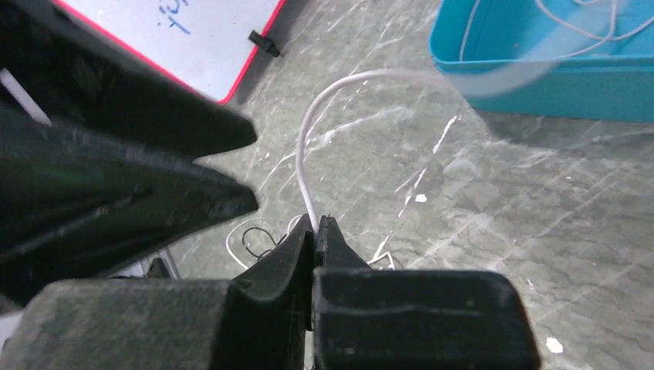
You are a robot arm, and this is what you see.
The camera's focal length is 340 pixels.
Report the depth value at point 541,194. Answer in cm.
approximately 18.8 cm
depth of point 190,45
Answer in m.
approximately 0.421 m
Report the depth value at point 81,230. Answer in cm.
approximately 10.7 cm
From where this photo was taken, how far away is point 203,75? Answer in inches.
approximately 17.1 in
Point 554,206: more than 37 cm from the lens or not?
nope
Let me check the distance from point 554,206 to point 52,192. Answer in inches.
approximately 8.7 in
